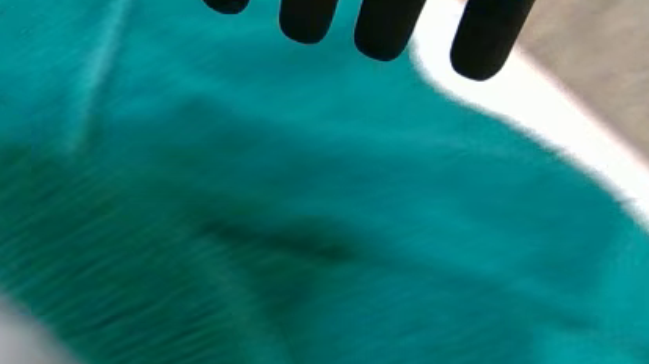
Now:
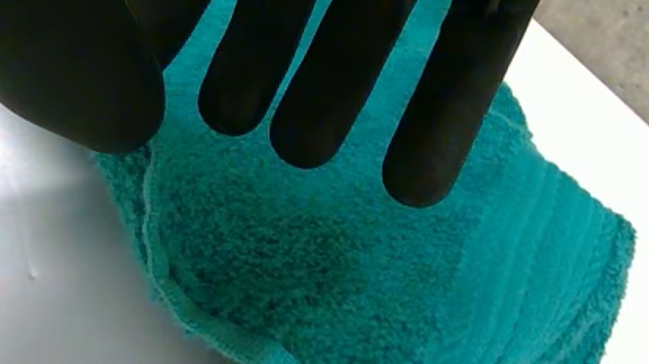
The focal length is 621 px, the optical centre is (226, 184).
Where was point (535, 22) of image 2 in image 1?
[543, 78]
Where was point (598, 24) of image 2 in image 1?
[609, 80]
